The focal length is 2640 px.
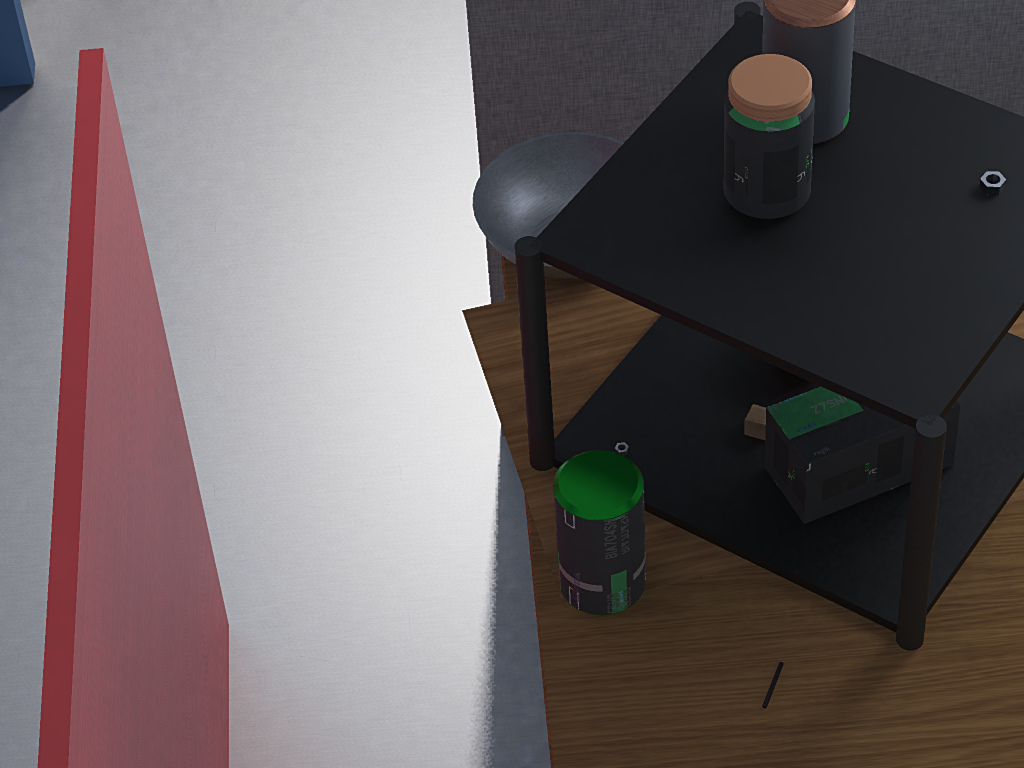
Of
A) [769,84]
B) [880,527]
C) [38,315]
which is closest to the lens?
[769,84]

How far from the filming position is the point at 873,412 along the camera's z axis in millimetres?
2007

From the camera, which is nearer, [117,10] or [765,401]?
[765,401]

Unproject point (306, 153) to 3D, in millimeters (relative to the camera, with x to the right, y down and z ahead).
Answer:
(-254, -284, 3260)

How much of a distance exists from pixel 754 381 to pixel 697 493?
0.126 meters

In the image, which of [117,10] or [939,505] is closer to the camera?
[939,505]

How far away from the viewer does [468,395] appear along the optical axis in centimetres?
297.8

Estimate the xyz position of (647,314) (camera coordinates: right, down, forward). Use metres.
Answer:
(0.113, -0.058, 2.200)

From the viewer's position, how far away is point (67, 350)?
1960 millimetres

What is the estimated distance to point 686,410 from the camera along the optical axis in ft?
6.934

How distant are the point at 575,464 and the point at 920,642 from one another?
28.8cm

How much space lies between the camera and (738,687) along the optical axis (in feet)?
6.375

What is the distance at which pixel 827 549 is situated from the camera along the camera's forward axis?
201.2cm

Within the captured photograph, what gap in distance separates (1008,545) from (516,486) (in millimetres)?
944

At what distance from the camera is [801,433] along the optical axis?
6.551ft

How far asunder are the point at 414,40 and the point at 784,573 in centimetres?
154.3

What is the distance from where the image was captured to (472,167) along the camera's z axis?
3228 mm
